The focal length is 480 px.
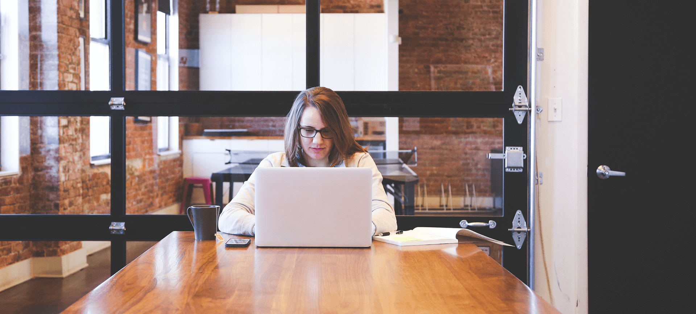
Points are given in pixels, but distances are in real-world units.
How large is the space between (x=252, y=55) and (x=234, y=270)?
170cm

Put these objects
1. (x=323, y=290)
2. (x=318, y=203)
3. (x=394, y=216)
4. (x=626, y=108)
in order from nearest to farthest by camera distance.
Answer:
(x=323, y=290), (x=318, y=203), (x=394, y=216), (x=626, y=108)

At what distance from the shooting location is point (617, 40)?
235 cm

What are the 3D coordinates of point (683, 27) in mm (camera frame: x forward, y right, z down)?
(2174, 1521, -587)

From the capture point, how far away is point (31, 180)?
2641mm

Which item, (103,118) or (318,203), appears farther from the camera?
(103,118)

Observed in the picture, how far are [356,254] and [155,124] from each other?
1.67m

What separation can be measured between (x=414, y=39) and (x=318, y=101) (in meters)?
0.91

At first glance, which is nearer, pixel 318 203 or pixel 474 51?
pixel 318 203

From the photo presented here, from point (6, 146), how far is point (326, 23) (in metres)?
1.91

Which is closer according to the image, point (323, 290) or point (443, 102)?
point (323, 290)

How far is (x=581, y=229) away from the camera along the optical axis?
2371mm

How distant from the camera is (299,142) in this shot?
204 centimetres

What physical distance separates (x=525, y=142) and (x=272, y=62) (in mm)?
1398

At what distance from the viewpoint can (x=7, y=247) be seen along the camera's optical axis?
8.56ft

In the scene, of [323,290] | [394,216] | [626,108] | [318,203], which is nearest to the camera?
[323,290]

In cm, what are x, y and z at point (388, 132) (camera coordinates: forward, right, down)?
(255, 21, -13)

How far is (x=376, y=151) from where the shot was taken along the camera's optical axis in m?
2.59

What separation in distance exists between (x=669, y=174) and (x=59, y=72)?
3.18 meters

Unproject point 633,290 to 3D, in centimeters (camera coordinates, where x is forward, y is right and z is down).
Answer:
(234, 140, 65)

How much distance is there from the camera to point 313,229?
4.51 ft

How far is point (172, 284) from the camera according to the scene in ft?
3.43

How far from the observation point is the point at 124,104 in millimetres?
2516
